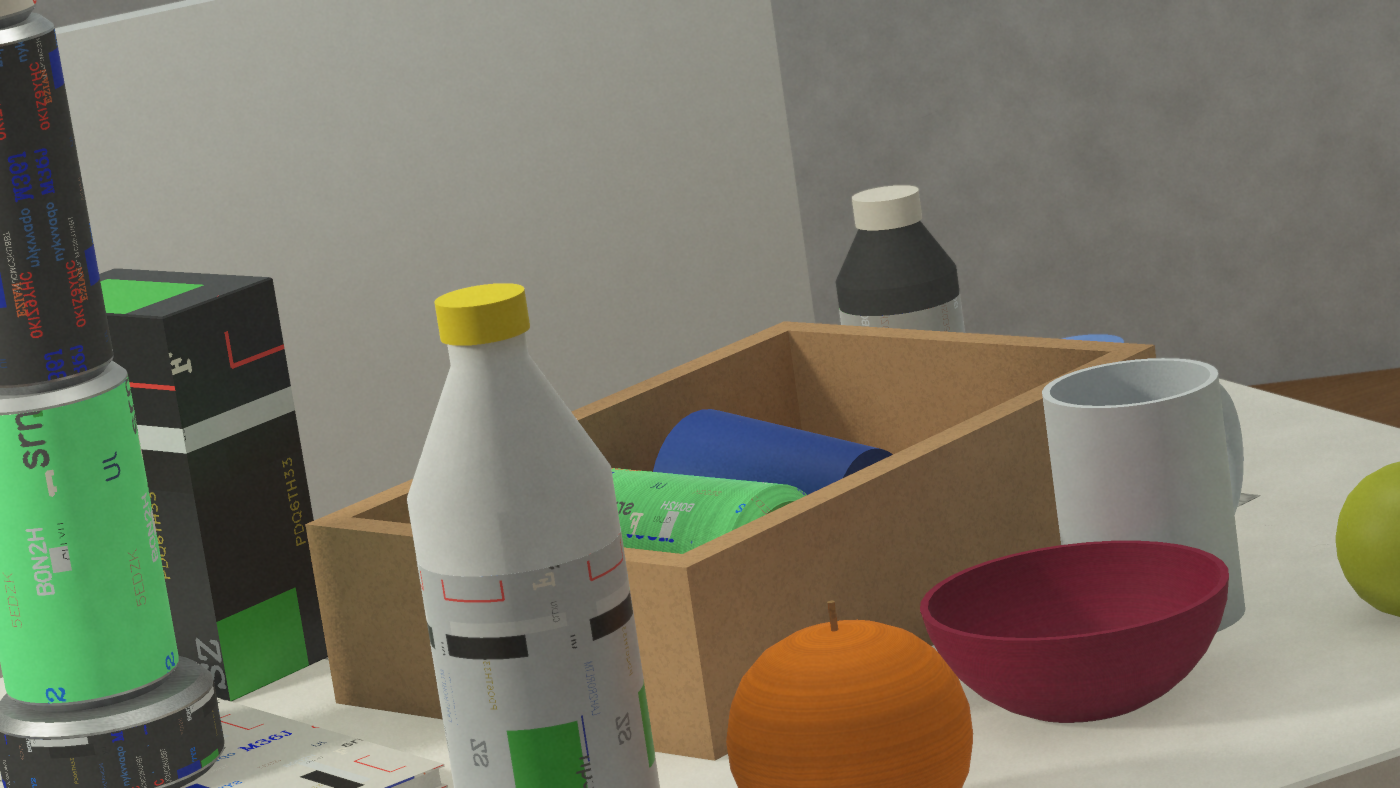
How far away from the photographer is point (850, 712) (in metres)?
1.457

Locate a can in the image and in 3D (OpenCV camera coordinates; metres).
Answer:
(79,551), at (-0.229, 0.058, 1.614)

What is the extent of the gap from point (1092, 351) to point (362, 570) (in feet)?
1.063

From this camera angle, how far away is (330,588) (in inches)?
67.87

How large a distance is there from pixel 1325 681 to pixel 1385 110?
2.678 m

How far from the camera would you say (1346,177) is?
4236 millimetres

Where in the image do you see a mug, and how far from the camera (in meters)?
(1148, 459), 1.649 meters

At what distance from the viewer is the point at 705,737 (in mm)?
1610

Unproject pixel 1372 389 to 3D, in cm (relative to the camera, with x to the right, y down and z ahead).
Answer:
(64.9, -0.4, 421.8)

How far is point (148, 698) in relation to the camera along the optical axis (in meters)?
1.635

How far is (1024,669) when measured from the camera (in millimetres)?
1565

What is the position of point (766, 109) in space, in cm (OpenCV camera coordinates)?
(3.6, -15.5, 237.7)

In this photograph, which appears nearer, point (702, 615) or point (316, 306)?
point (702, 615)

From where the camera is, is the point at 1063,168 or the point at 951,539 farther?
the point at 1063,168

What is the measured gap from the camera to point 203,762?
1643 mm

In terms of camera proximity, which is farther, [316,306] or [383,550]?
[316,306]

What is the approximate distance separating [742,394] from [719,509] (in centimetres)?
20.2

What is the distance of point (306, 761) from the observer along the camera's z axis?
1.648m

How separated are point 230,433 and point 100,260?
483 millimetres
